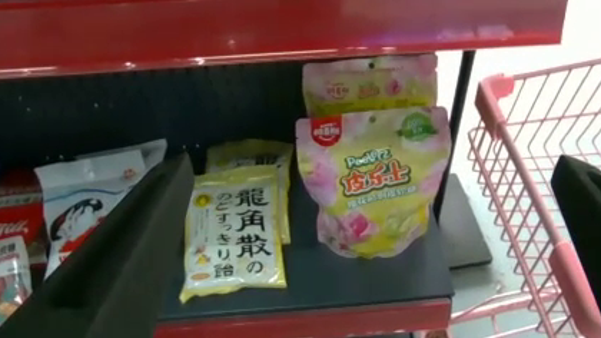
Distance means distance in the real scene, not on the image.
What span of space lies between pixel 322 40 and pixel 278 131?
438 millimetres

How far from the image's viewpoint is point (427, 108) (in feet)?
1.79

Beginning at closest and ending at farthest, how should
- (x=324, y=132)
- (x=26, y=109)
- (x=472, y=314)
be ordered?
(x=324, y=132), (x=26, y=109), (x=472, y=314)

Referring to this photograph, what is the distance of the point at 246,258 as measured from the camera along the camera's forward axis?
0.61 meters

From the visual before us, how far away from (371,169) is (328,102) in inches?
4.26

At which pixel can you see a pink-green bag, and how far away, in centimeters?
(371, 179), 55.4 centimeters

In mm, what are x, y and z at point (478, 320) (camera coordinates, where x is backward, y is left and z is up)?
(-1055, -415, -353)

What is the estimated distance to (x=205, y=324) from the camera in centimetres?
58.0

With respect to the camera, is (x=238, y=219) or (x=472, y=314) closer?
(x=238, y=219)

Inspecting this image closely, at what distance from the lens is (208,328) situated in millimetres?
583

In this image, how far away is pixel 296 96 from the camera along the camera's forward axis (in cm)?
70.7

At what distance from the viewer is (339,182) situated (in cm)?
55.2

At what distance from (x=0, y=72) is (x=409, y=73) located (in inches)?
17.84

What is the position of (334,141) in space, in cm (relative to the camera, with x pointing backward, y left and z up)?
(-53.6, -3.9, 3.1)

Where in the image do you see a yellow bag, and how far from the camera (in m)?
[236, 238], 0.627 m

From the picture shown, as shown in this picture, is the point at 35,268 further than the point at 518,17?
Yes

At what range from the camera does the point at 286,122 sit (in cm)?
73.3

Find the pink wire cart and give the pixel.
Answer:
(580, 292)

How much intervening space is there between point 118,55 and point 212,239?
13.94 inches

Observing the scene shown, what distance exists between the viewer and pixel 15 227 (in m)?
0.64
